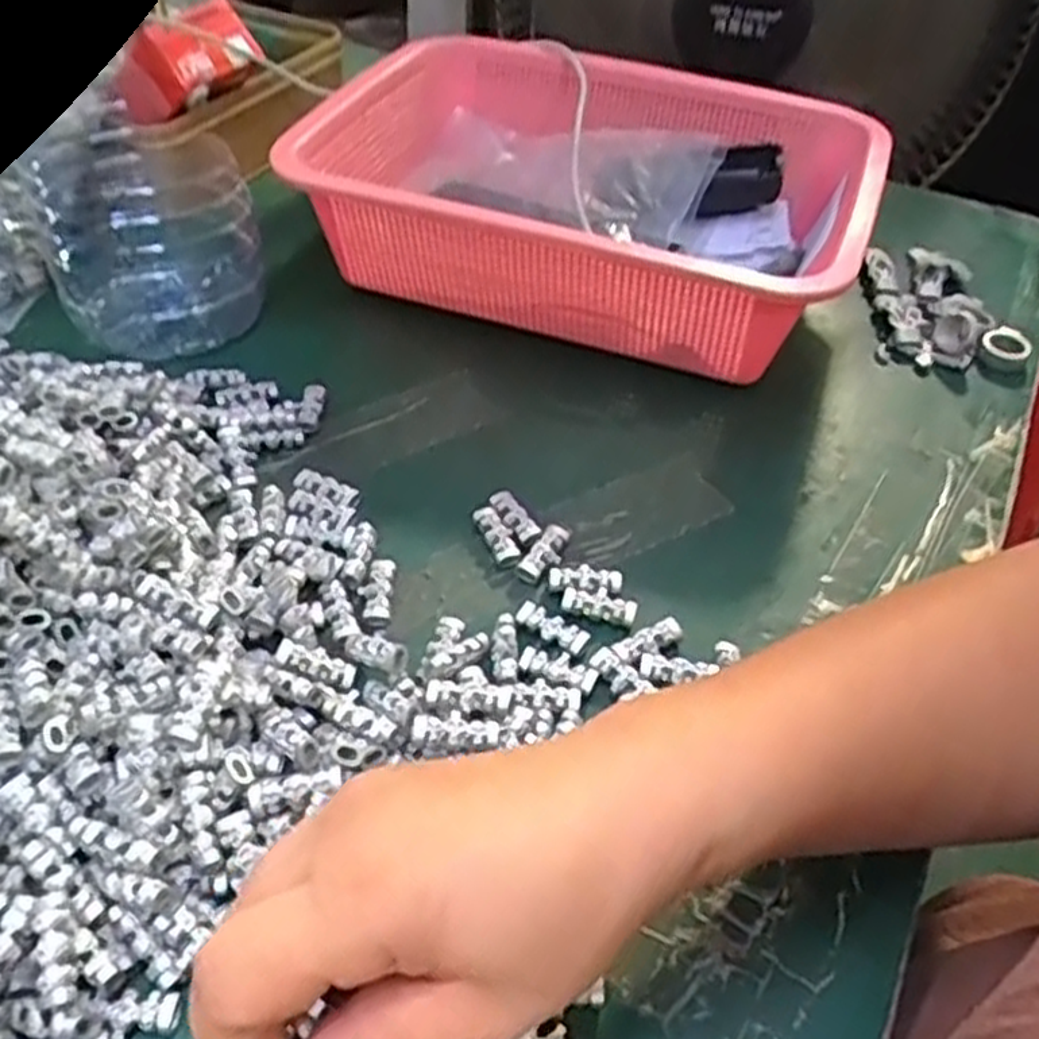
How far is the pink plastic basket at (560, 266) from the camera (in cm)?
55.4
